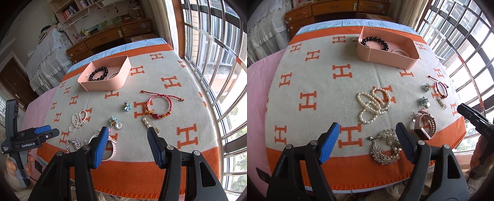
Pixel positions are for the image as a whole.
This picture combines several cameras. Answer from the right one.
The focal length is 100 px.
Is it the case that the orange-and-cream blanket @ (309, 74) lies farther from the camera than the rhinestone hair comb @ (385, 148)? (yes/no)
Yes

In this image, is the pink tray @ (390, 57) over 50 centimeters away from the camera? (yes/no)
No

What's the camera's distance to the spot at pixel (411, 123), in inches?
Around 7.5 inches

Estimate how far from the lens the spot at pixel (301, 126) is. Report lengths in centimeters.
Around 15.6 centimeters

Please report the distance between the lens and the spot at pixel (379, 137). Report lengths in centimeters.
Around 16.8 centimeters

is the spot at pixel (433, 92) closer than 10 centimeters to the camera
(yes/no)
No

